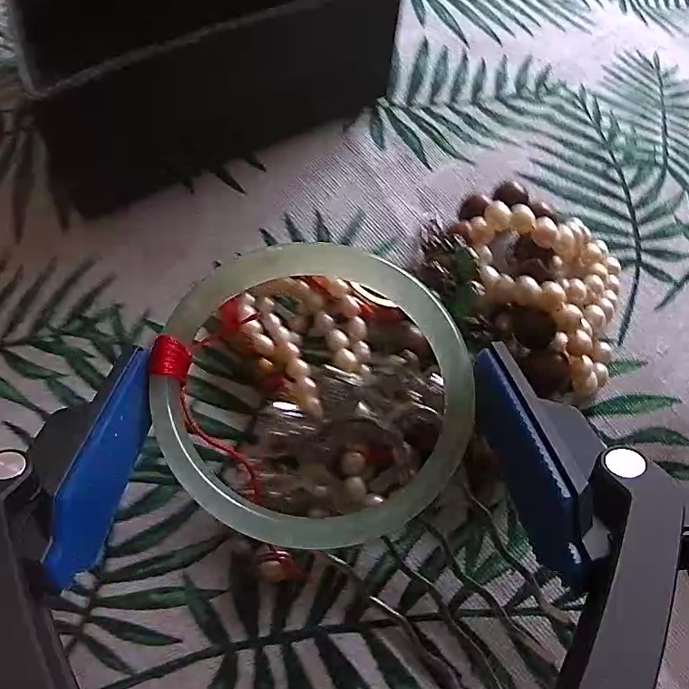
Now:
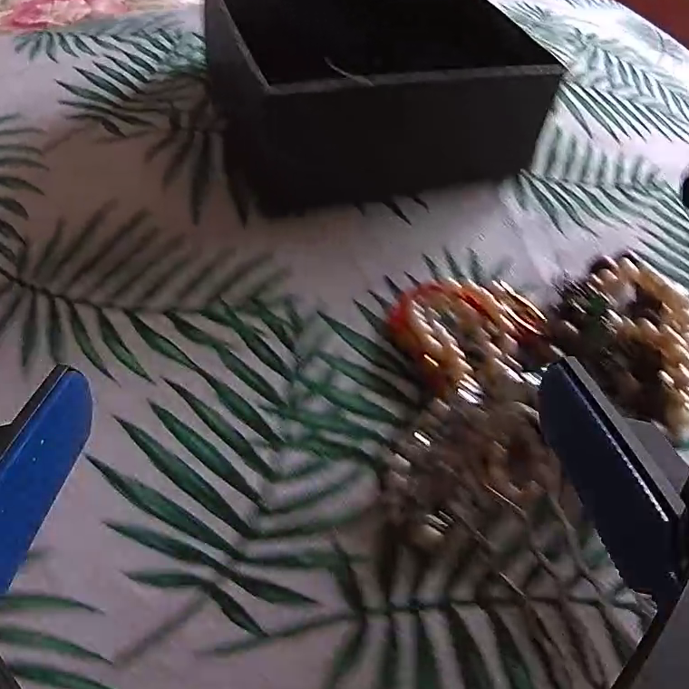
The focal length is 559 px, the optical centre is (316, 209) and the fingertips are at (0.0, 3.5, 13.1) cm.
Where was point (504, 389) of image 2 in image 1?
[355, 384]
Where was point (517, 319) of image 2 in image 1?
[365, 296]
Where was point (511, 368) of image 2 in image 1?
[361, 358]
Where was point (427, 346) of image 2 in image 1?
[259, 346]
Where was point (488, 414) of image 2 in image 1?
[336, 419]
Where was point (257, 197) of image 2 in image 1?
[74, 197]
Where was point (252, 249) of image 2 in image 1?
[74, 259]
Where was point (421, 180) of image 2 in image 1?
[254, 139]
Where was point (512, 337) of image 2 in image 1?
[361, 318]
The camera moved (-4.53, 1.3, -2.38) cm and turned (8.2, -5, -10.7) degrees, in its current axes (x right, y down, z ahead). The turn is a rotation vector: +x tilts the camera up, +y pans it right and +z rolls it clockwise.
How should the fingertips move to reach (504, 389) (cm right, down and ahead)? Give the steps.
Match in image 1: (355, 384)
Lens distortion: too large to triangulate
Depth by eye ≈ 14.0 cm
Right of the camera ≈ 5.1 cm
Down from the camera ≈ 4.9 cm
From the fingertips = (right, down, depth) - fingertips = (5.1, 4.9, 14.0) - (0.0, 3.5, 13.1) = (5.1, 1.4, 0.9) cm
Between the fingers? no
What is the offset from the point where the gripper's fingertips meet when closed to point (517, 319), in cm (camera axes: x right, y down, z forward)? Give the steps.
Match in image 1: (365, 296)
Lens distortion: too large to triangulate
Depth by eye ≈ 17.2 cm
Right of the camera ≈ 6.6 cm
Down from the camera ≈ 3.6 cm
From the fingertips = (right, down, depth) - fingertips = (6.6, 3.6, 17.2) - (0.0, 3.5, 13.1) = (6.6, 0.1, 4.1) cm
Between the fingers? no
